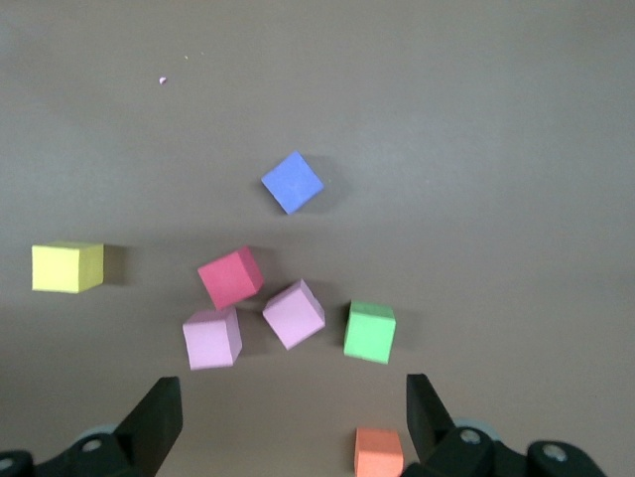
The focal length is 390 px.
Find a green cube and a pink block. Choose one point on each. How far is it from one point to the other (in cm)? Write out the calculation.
Green cube: at (371, 322), depth ≈ 51.0 cm
Pink block: at (232, 278), depth ≈ 50.4 cm
Gap in the image plane ≈ 19.2 cm
Depth gap = 51.0 − 50.4 = 0.6 cm
Straight-line distance = √(gap in the image plane² + depth gap²) = √(19.2² + 0.6²) = 19.2 cm
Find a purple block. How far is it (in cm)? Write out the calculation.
Position in the image: (212, 332)
Edge pixels: (186, 343), (239, 334)
Span in pixels = √((239 − 186)² + (343 − 334)²) = 54 px
Physical span ≈ 7.2 cm
Depth = focal length × physical span ÷ span in pixels = 390 × 7.2 ÷ 54 = 52.0 cm
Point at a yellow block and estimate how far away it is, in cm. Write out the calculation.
Position in the image: (66, 267)
Edge pixels: (67, 241), (67, 292)
Span in pixels = 292 − 241 = 51 px
Physical span ≈ 6.9 cm
Depth = focal length × physical span ÷ span in pixels = 390 × 6.9 ÷ 51 = 52.8 cm
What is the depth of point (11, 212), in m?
0.561
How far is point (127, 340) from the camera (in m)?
0.581
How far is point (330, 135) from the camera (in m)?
0.534
